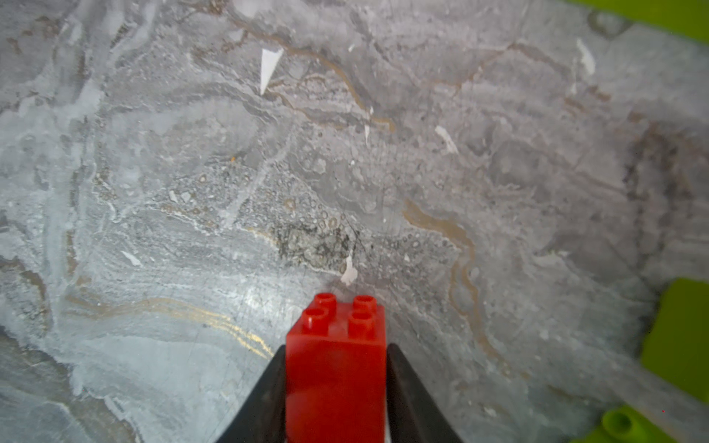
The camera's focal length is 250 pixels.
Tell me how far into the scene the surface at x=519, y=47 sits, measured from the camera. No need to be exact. Maybe 0.09 meters.
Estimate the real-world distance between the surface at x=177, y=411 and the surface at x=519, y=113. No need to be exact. Straight line: 0.20 meters.
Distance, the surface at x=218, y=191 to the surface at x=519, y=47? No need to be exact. Close to 0.14 meters.
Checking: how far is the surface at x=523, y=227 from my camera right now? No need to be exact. Somewhere near 0.10 meters.
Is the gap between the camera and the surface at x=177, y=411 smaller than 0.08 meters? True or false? false
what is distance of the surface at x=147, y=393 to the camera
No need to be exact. I'd say 0.13 meters.
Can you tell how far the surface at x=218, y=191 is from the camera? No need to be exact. Somewhere near 0.12 meters.
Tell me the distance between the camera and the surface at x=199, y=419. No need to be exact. The surface at x=199, y=419 sits about 0.12 meters away.
